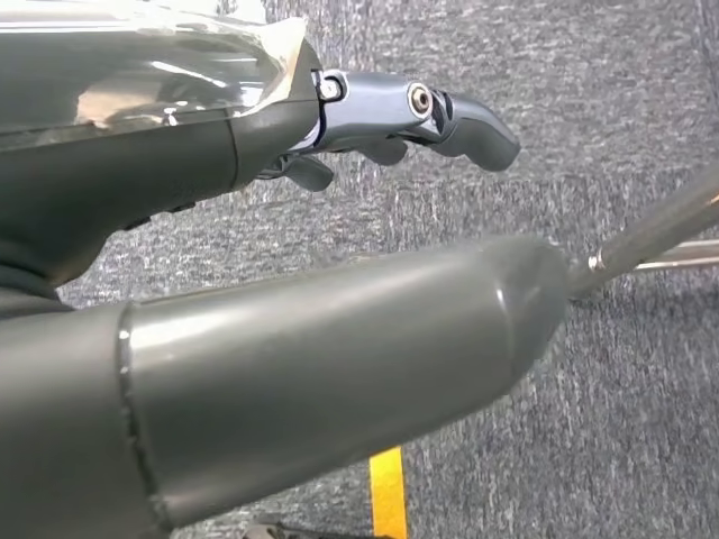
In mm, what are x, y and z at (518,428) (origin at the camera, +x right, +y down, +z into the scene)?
(133, 132, 391)

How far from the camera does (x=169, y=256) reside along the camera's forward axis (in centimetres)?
42.5

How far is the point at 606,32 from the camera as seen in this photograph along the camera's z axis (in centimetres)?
45.7

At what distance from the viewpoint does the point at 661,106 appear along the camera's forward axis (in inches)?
17.50

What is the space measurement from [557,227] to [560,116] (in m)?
0.109

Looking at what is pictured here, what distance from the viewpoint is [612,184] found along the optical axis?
1.411 feet

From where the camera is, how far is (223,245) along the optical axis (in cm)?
42.5

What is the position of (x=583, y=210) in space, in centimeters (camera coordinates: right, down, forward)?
(20.4, -5.4, 42.5)

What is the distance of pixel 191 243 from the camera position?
42.6 centimetres

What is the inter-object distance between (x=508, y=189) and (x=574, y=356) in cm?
15.8

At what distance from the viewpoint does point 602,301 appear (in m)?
0.410

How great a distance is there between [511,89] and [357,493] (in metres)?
0.383

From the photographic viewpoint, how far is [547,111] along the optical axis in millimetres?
443

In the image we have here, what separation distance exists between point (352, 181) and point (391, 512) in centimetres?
27.8

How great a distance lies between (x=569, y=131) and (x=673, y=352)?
220mm

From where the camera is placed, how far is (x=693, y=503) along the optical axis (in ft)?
1.242

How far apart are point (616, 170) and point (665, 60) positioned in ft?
0.433

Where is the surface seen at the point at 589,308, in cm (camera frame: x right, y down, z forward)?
(20.2, 3.4, 40.9)
